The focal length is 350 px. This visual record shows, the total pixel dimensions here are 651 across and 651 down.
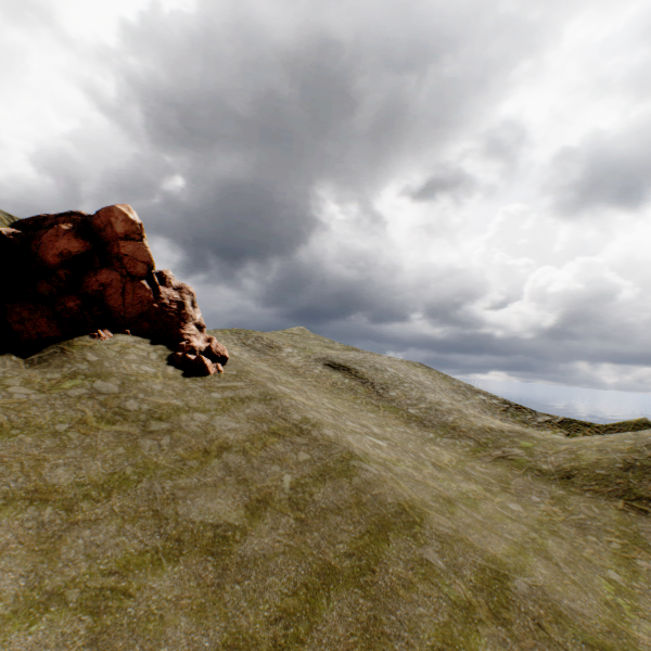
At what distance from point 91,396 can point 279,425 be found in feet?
27.2

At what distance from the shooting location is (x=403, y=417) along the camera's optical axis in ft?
106

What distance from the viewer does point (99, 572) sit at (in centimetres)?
875

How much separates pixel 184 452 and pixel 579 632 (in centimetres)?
1434

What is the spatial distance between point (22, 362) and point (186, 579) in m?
13.3

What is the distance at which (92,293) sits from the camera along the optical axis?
2055cm

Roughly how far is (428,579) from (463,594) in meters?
1.16

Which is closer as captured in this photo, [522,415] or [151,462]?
[151,462]

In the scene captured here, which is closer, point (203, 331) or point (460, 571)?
point (460, 571)

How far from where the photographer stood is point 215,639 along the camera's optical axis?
8.19m

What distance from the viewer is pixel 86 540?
9.36 metres

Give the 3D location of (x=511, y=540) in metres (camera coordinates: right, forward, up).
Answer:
(8.04, 15.28, -9.35)

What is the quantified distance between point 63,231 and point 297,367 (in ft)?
87.1

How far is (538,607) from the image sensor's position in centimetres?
1138

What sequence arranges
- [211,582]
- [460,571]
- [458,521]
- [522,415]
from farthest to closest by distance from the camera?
[522,415], [458,521], [460,571], [211,582]

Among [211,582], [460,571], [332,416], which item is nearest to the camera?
[211,582]

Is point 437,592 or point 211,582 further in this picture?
point 437,592

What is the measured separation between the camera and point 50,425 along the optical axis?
41.3ft

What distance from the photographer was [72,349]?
17.5 meters

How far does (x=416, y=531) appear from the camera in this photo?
12.8 meters

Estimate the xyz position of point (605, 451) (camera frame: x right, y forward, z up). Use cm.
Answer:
(1966, 2474, -892)

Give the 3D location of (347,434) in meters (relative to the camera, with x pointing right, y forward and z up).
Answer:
(1.20, 19.21, -6.03)

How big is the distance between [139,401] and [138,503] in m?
5.58
